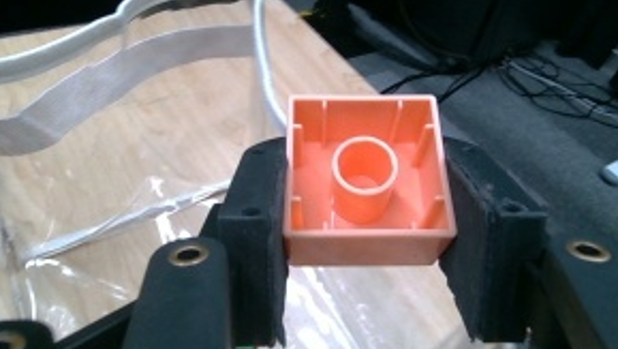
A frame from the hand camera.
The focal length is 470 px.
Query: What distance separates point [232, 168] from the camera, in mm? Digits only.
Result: 429
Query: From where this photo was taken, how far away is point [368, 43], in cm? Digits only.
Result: 174
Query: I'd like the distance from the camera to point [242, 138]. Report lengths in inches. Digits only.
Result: 18
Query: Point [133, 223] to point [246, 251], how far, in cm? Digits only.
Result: 33
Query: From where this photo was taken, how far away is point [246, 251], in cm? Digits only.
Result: 7
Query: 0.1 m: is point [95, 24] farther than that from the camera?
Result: yep
